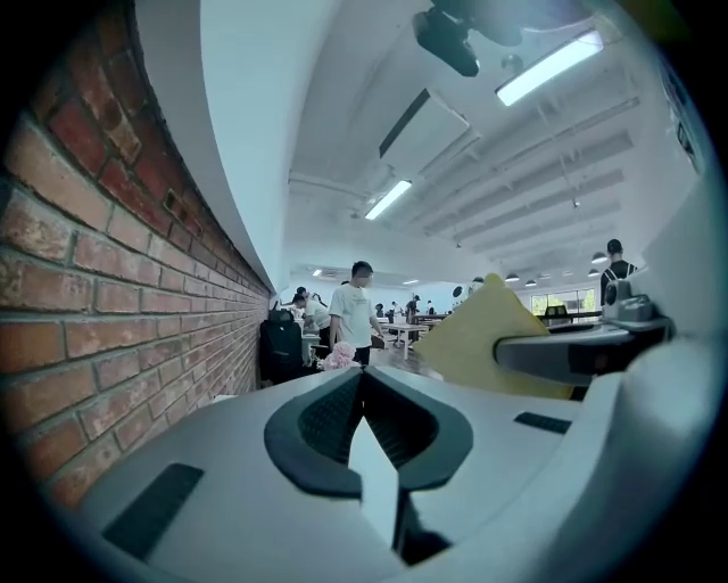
is the spot at (257, 386) more distant from the lens than the bread near (478, 342)
(Y/N)
=> Y
is the spot at (481, 233) more distant from the lens than the spot at (291, 252)
(Y/N)
=> Y
is the spot at (403, 253) more distant from the lens than the spot at (275, 159)
(Y/N)
=> Y
is the spot at (299, 256) more distant from the lens than the spot at (360, 247)
(Y/N)
=> N
What is the Euclidean distance between the spot at (275, 159) and the spot at (291, 252), in m?
=> They're about 2.72 meters apart.
how far is the bread near (478, 342) from the spot at (360, 247) in real life
(Unit: m)
=> Best guess: 3.90 meters.
